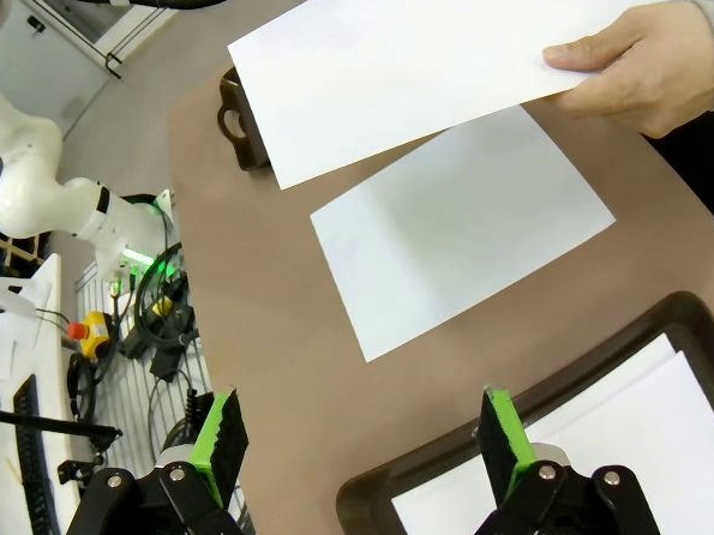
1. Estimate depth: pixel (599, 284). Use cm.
36.5 cm
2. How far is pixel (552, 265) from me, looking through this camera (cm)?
39.2 cm
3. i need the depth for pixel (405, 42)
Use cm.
27.0 cm
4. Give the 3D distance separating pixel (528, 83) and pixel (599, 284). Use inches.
8.7 in
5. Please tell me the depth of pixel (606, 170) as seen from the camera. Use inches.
15.7 in
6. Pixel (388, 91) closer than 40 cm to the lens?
Yes
